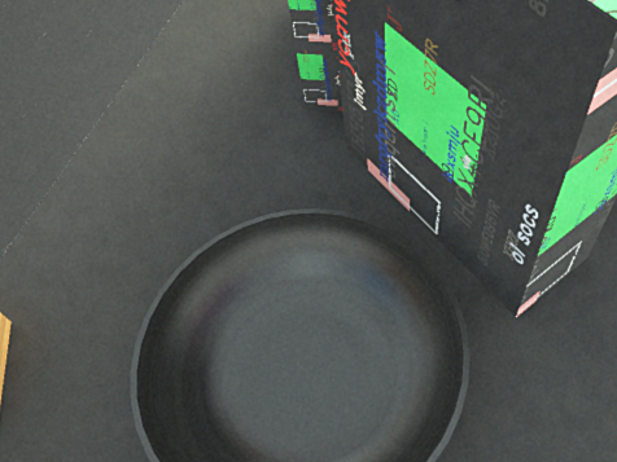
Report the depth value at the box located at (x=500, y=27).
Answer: Approx. 24.0 cm.
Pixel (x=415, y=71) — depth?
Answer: Approx. 31.3 cm.
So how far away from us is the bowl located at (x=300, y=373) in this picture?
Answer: Approx. 37.0 cm.
